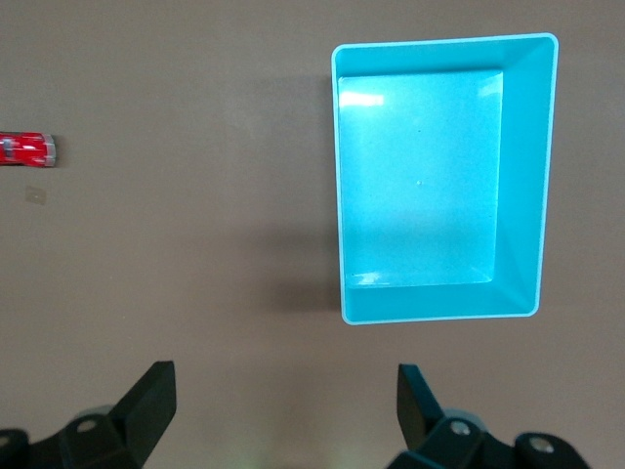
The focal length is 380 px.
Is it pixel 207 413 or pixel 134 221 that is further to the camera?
pixel 207 413

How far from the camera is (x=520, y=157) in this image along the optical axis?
0.472 meters

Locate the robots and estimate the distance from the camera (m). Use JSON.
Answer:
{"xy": [146, 412], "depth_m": 0.124}

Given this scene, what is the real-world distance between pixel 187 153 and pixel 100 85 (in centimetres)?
14.5

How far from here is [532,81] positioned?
440mm

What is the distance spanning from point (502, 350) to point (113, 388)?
2.003ft

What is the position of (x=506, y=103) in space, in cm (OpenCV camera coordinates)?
(25.2, -17.5, 49.3)

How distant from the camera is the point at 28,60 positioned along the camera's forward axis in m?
0.500

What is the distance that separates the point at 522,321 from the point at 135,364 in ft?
1.964

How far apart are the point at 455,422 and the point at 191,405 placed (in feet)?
1.925

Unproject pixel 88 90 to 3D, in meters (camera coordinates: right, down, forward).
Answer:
(-0.307, -0.197, 0.507)

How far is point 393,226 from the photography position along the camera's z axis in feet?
1.768

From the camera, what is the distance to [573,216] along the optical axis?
0.531 metres

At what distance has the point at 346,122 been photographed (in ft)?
1.677

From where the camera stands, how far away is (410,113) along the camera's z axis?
50.7cm

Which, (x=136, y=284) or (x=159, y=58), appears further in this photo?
(x=136, y=284)

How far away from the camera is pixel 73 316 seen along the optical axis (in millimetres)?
572

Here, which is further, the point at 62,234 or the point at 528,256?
the point at 62,234
